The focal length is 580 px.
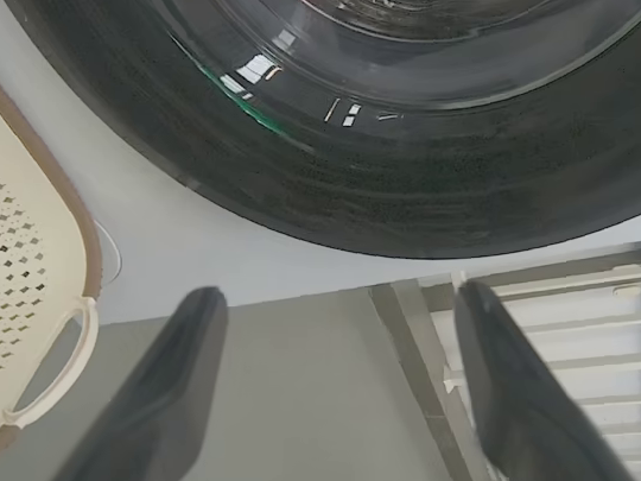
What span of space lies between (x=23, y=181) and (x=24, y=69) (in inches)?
3.39

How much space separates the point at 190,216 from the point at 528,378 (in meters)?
0.397

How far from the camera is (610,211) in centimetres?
35.1

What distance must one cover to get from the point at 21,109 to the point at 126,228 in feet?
0.372

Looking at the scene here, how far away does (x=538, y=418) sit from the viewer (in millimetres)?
71

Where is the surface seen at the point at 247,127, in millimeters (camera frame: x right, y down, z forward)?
(-46, -71, 374)

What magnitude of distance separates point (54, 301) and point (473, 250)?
32.8 cm

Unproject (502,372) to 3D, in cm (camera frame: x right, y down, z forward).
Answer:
(2.5, 1.8, 7.7)

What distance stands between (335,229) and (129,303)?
0.225m

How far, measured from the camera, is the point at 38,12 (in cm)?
33.2

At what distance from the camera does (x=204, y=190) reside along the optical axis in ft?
1.236

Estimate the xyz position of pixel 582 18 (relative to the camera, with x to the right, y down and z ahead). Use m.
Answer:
(0.158, -0.133, 0.345)

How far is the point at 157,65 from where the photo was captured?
1.150 feet

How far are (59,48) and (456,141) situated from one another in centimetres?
24.7

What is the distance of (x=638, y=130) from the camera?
0.333m

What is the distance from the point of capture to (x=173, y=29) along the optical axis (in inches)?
13.81

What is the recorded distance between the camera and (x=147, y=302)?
20.08 inches

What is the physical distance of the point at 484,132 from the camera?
0.373 metres
